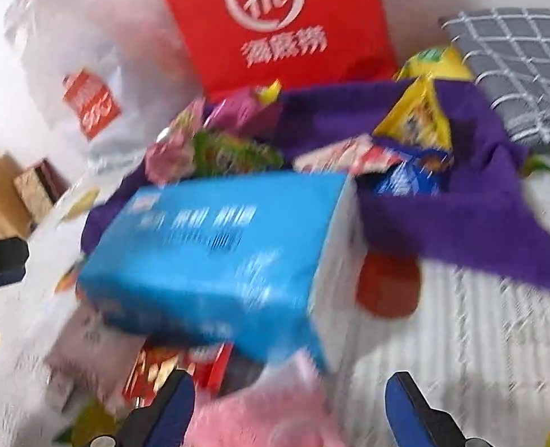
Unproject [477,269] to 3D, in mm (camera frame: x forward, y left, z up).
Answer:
(169, -113, -22)

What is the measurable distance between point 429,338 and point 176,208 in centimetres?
15.3

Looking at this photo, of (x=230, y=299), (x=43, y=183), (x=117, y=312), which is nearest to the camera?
(x=230, y=299)

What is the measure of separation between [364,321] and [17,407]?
27.1 cm

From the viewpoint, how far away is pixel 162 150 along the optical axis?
293 millimetres

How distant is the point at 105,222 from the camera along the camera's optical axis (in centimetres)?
29.0

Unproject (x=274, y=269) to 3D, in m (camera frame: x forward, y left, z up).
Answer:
(0.137, 0.000, -0.018)

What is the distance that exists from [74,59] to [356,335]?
45.6 centimetres

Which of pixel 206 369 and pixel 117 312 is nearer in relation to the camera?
pixel 206 369

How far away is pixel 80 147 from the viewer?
47.4cm

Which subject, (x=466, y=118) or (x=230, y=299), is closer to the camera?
(x=230, y=299)

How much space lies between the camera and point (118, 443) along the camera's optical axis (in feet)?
0.216

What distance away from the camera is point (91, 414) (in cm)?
17.1

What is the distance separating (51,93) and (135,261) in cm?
41.9

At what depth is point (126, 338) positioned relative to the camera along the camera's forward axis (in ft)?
0.630

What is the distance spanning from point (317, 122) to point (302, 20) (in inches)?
4.61

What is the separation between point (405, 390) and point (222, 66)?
1.313 ft

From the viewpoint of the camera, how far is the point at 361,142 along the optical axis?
25.1 centimetres

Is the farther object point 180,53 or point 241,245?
point 180,53

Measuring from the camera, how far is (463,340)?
0.473 feet

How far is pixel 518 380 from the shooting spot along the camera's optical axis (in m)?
0.118

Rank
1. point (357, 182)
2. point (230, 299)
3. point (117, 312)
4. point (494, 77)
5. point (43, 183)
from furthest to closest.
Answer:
point (43, 183)
point (494, 77)
point (357, 182)
point (117, 312)
point (230, 299)

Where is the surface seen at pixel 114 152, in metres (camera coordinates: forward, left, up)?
(0.476, 0.237, 0.114)
